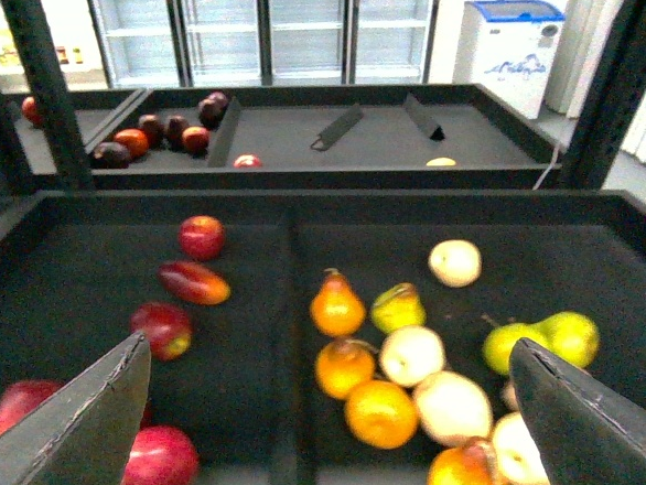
the yellow fruit near (x=379, y=411) axial distance ahead of gripper (inches):
10.0
Tool tip up/down in camera frame to the yellow fruit near (x=379, y=411):
down
L/R offset from the gripper to the yellow fruit near (x=379, y=411) (inches):
3.4 right
